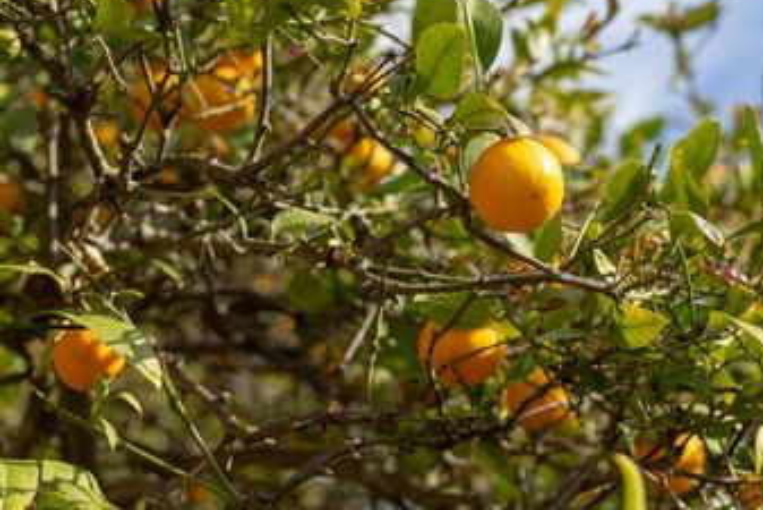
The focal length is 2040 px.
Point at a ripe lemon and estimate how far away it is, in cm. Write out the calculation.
Pixel: (517, 184)
Edges: (490, 225), (542, 143)
Apparent span = sqrt((542 - 490)^2 + (225 - 143)^2) = 97 px
True span ≈ 6.7 cm
Distance = focal length * true span / apparent span = 2040 * 6.7 / 97 = 140.9 cm
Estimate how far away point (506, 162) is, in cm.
139.9
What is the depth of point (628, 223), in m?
1.55
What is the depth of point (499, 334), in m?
1.64
